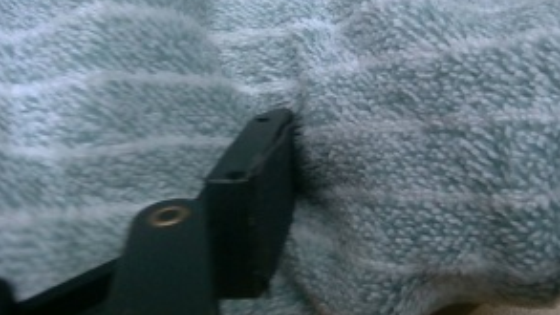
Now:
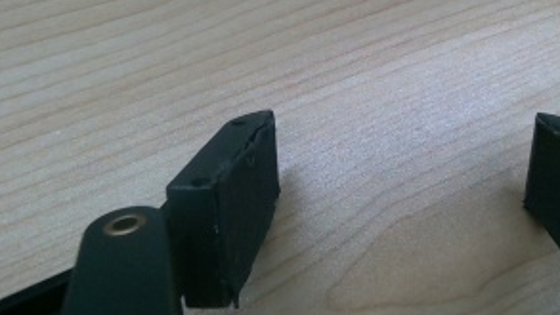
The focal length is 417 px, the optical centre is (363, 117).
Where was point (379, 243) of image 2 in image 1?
hidden
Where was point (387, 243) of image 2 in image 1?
hidden
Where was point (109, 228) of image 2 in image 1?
on the gripper
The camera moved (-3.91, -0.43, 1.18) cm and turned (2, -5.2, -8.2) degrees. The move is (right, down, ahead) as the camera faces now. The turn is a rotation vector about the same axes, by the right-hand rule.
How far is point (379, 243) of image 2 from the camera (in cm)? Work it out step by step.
Same point in image 1: hidden, so can't triangulate
Depth ≈ 10.0 cm
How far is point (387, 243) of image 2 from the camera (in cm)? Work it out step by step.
Same point in image 1: hidden, so can't triangulate
Depth ≈ 10.0 cm
